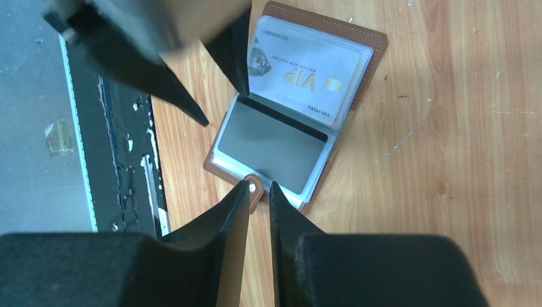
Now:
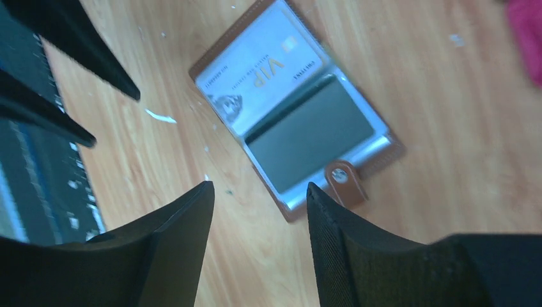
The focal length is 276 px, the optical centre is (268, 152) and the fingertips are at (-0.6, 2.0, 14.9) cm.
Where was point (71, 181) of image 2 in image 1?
[135, 104]
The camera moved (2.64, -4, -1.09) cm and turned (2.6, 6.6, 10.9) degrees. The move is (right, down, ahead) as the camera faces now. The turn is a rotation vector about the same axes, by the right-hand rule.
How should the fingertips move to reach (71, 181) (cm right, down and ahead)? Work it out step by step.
Same point in image 1: (135, 104)
Lens distortion: small
Corrected for the turn = (135, 104) rotated by (-2.6, -6.6, -10.9) degrees = (88, 145)
Parallax in y = 145 - 181 = -36 px
Pixels from centre = 145 - 152 = -7 px
Depth = (focal length × move down - pixels from centre × move ahead) / parallax = (276 × (-4) - (-7) × (-1.09)) / (-36) = (-1104 - 7.63) / (-36) = -1111.63 / (-36) = 30.9 cm
Right of the camera ≈ -22.4 cm
Down from the camera ≈ 3.4 cm
From the fingertips = (right, down, depth) - fingertips = (-22.4, 3.4, 30.9) - (-0.6, 2.0, 14.9) = (-21.8, 1.4, 16.0) cm
Between the fingers? no
